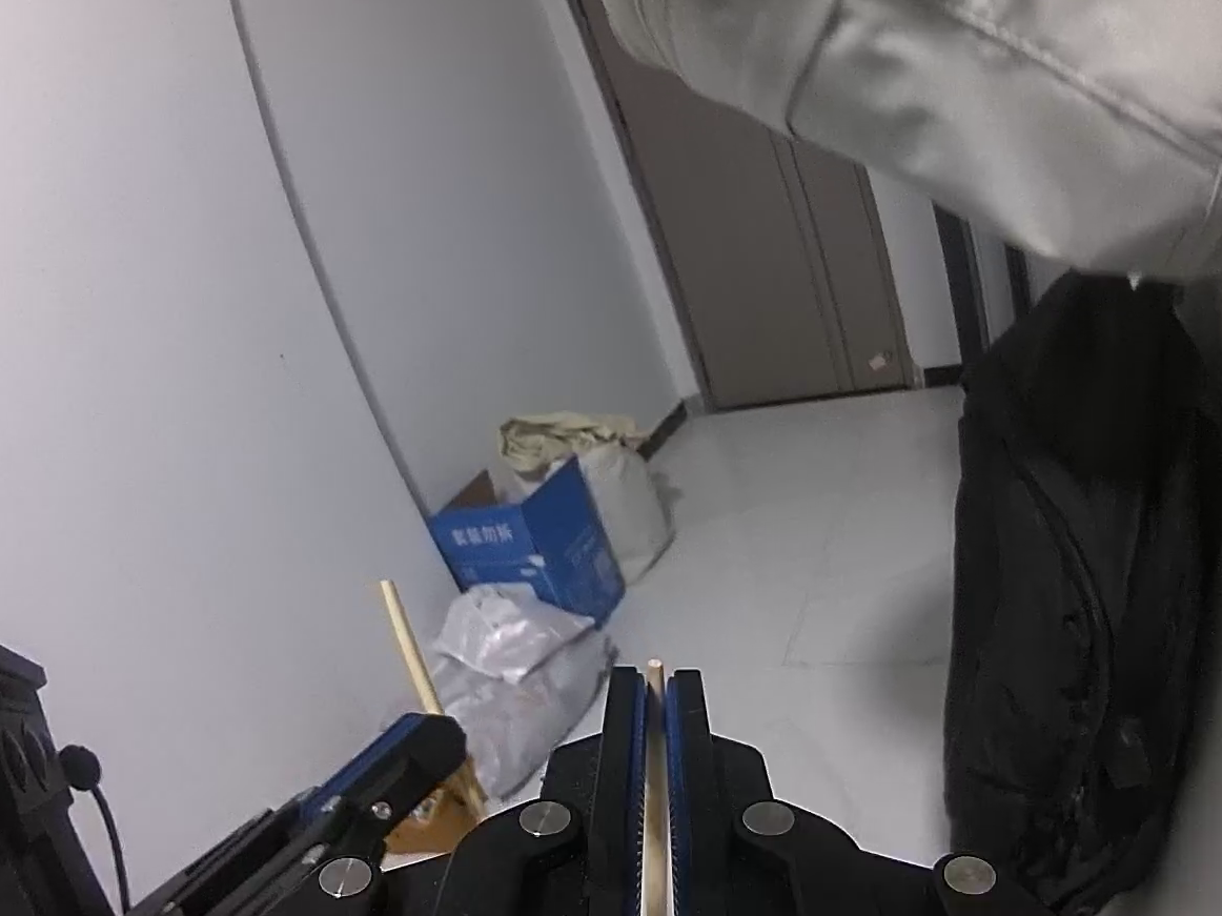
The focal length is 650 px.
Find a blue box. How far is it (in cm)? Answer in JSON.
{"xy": [547, 542], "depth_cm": 133.6}
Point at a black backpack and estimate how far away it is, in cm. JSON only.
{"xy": [1091, 451], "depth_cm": 23.4}
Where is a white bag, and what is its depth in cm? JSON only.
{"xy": [617, 475], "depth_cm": 152.7}
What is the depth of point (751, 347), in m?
2.42
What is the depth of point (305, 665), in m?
1.09
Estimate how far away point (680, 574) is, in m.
1.60
